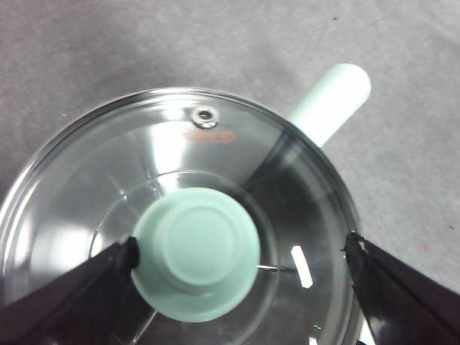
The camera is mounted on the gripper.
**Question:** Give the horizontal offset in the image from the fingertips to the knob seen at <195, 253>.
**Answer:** left by 1.6 centimetres

